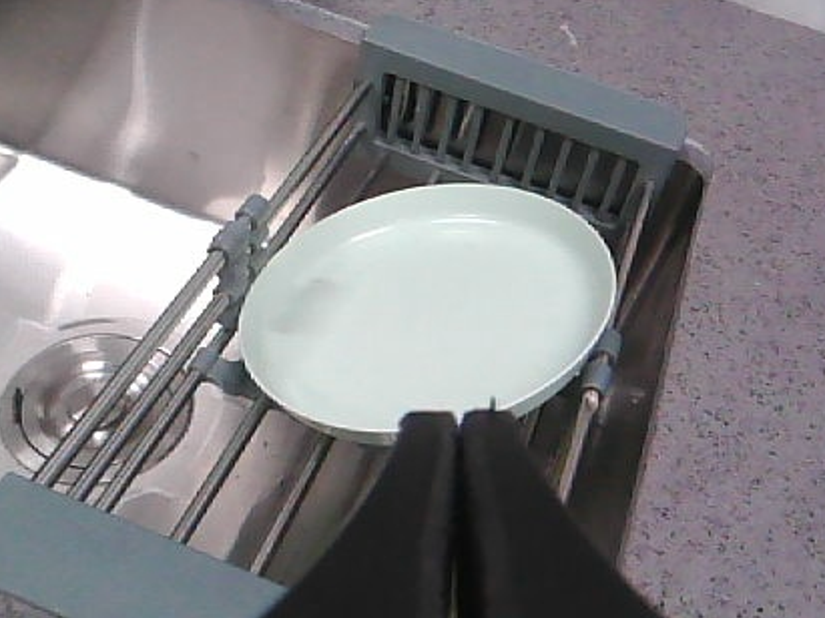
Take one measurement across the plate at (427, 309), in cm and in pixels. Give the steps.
True size: about 17.8 cm
Edge pixels: (241, 350), (614, 269)
Apparent size = sqrt((614 - 241)^2 + (350 - 269)^2) = 382 px
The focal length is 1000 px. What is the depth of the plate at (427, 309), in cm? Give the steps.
Distance from the camera = focal length * true size / apparent size = 1000 * 17.8 / 382 = 46.6 cm
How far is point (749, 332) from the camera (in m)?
0.460
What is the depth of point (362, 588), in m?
0.078
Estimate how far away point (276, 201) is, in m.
0.499
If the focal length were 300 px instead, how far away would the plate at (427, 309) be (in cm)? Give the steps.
Distance from the camera = focal length * true size / apparent size = 300 * 17.8 / 382 = 14.0 cm
